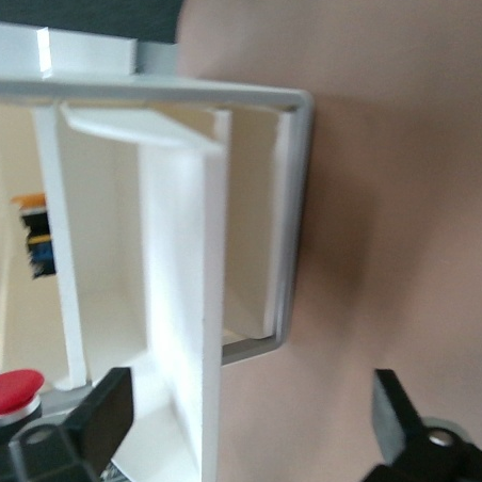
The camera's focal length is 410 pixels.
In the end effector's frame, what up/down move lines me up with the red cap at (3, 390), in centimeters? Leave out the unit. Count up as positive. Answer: -4.0
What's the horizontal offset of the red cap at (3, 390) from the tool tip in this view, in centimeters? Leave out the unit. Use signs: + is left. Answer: 15.8
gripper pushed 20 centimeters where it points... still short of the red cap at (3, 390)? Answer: No
